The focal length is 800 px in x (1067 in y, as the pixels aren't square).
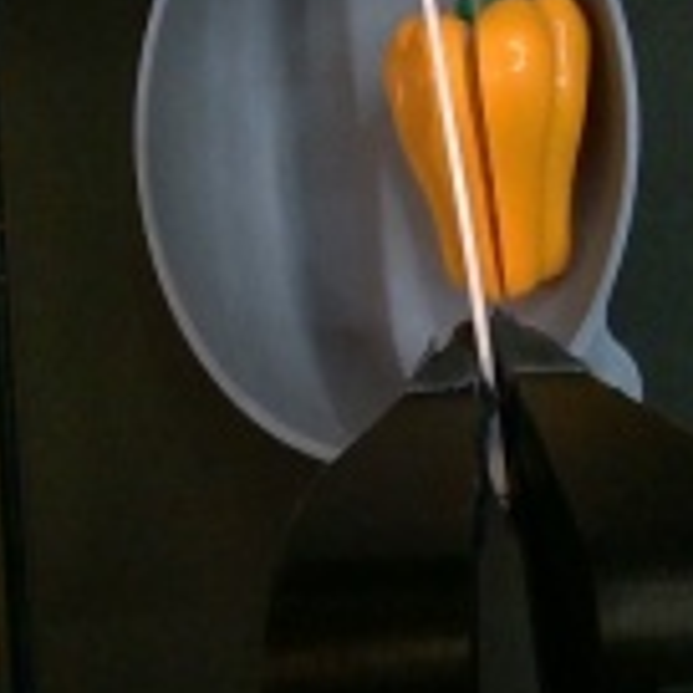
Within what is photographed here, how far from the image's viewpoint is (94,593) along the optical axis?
0.262 m

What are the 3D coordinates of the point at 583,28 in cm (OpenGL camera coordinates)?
(5.2, 5.3, -16.9)

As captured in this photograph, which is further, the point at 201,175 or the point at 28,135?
the point at 28,135

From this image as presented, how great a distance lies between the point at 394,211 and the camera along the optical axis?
0.219m

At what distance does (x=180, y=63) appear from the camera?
0.193 meters

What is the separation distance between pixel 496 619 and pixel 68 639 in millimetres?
131

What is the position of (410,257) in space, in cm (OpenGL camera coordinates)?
(1.8, 1.8, -21.8)

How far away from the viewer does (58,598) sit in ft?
0.869

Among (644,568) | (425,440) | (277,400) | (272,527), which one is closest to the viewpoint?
(644,568)

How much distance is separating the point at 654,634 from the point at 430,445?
32mm

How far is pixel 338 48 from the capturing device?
0.217m

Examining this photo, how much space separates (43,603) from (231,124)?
131 mm

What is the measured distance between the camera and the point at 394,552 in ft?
0.254

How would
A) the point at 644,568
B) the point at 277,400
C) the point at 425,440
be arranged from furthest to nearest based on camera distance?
the point at 277,400
the point at 425,440
the point at 644,568

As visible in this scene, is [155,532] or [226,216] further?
[155,532]

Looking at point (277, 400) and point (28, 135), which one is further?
point (28, 135)

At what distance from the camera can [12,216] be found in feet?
0.848

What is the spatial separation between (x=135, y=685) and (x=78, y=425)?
0.061 meters

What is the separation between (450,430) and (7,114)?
20.5 centimetres

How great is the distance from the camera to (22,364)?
0.262 metres

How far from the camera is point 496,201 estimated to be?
17.6cm

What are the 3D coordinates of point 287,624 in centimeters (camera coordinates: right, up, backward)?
(-0.5, -1.8, -7.5)

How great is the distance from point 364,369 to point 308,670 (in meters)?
0.146
